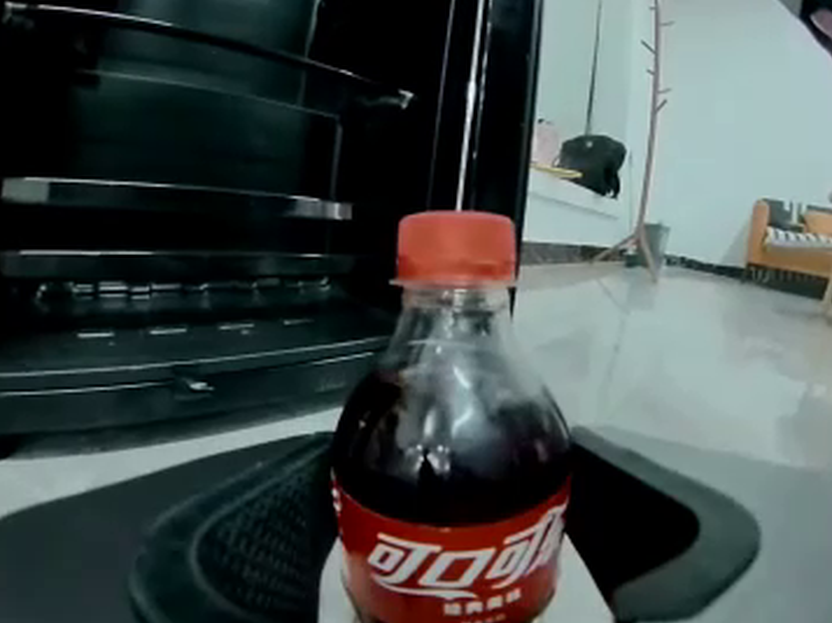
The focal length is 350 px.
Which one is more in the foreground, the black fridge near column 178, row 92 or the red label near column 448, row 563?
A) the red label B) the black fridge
A
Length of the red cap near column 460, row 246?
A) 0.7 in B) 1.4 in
B
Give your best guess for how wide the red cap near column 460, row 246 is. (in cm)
2.2 cm
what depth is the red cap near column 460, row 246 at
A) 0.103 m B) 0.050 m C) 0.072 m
A
